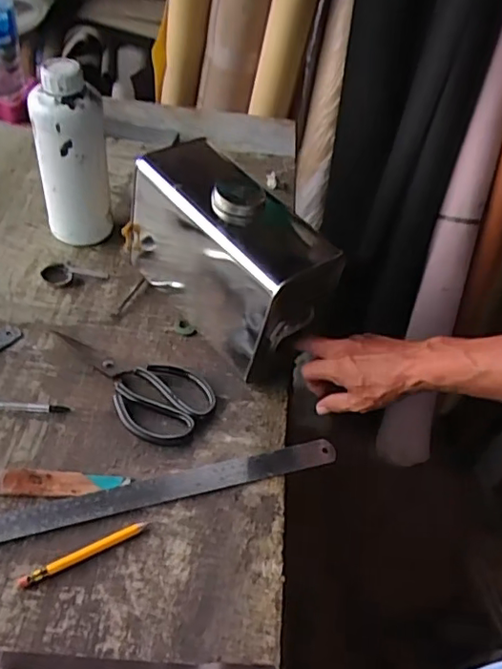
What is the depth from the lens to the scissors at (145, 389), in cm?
65.8
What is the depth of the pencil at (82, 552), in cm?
52.8
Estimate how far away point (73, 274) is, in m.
0.76
